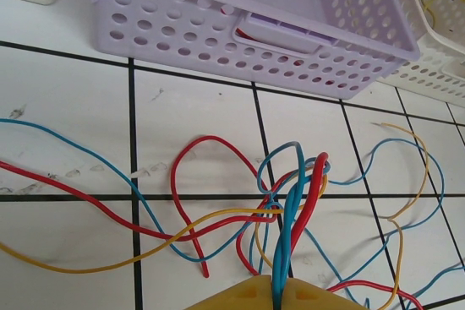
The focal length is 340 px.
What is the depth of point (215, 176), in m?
0.23
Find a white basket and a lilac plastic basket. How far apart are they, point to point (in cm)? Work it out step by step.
White basket: pixel (440, 78), depth ≈ 38.3 cm
Lilac plastic basket: pixel (330, 29), depth ≈ 22.8 cm
Offset in the image plane ≈ 15.7 cm
Depth offset = 38.3 − 22.8 = 15.5 cm
Distance = √(offset in the image plane² + depth offset²) = √(15.7² + 15.5²) = 22.1 cm
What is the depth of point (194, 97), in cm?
25.4
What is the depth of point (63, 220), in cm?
18.0
